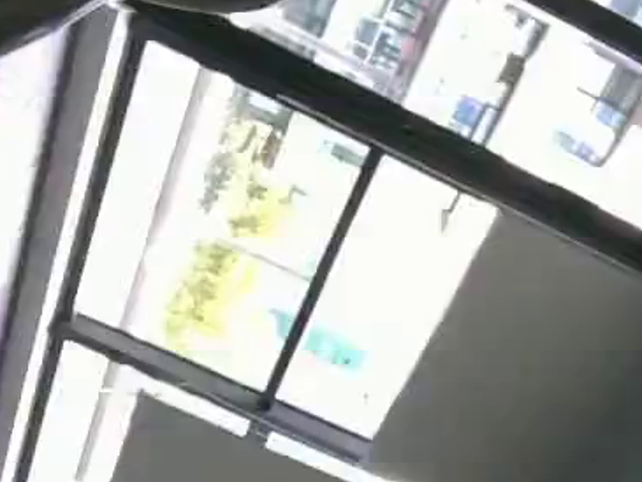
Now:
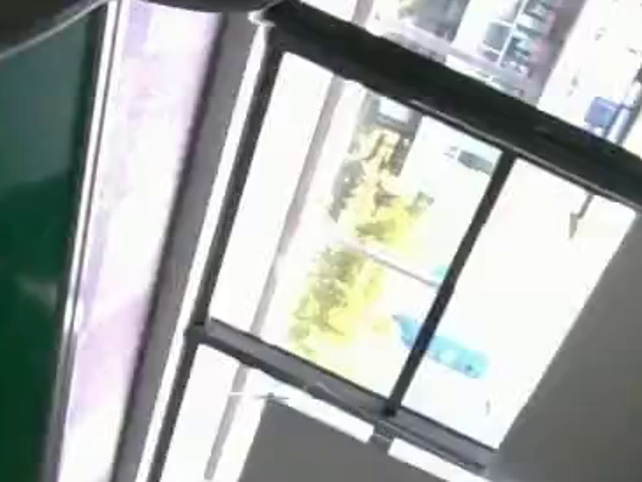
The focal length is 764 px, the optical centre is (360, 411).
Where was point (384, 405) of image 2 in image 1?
[259, 399]
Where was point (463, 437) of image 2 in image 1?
[339, 429]
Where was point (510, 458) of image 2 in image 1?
[385, 448]
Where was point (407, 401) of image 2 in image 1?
[281, 395]
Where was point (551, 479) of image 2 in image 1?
[425, 466]
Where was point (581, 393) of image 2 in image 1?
[451, 382]
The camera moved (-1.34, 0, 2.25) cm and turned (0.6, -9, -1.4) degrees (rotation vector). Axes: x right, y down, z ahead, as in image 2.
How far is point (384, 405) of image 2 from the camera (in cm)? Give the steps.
Same point in image 1: (259, 399)
Lens distortion: small
With the camera's turn undone = (259, 399) rotated by (-0.6, 9, 1.4) degrees = (380, 406)
Shift in x = 380 - 384 = -4 px, too small to triangulate
Depth: about 308.3 cm
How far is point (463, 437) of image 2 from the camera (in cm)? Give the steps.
Same point in image 1: (339, 429)
Lens distortion: small
With the camera's turn undone = (339, 429) rotated by (-0.6, 9, 1.4) degrees = (459, 438)
Shift in x = 459 - 463 = -4 px, too small to triangulate
Depth: about 307.2 cm
